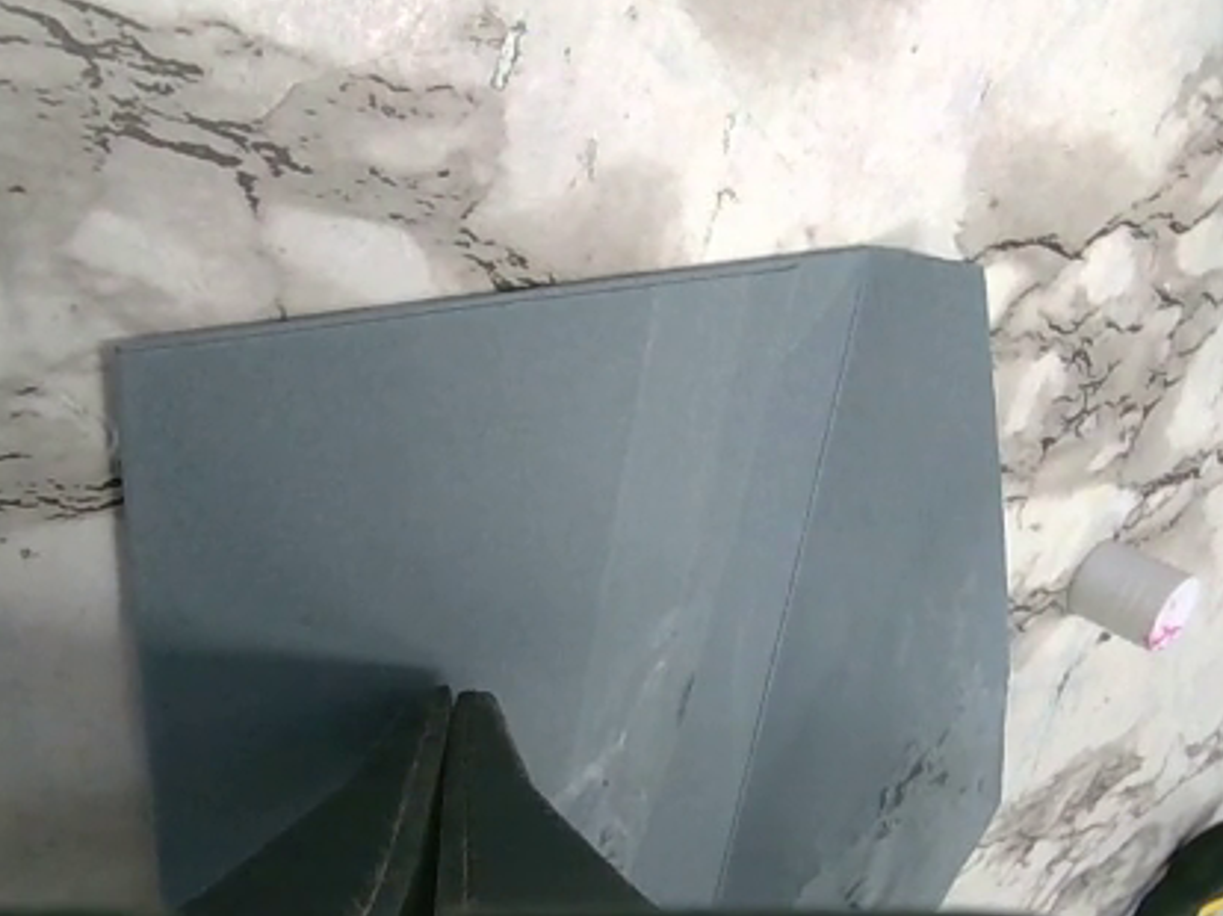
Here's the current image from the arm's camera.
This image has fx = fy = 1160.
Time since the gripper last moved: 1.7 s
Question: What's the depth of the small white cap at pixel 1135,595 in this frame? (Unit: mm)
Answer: 263 millimetres or so.

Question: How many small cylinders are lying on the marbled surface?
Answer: There is one small cylinder.

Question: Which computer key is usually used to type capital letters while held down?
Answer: The Shift key.

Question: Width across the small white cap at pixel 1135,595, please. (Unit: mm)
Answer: About 26 millimetres.

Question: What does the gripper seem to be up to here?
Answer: Possibly handling the flat grey-blue object, though it's unclear.

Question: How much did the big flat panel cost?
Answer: Can't tell from the photo.

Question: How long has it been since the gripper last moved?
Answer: 1.7 s

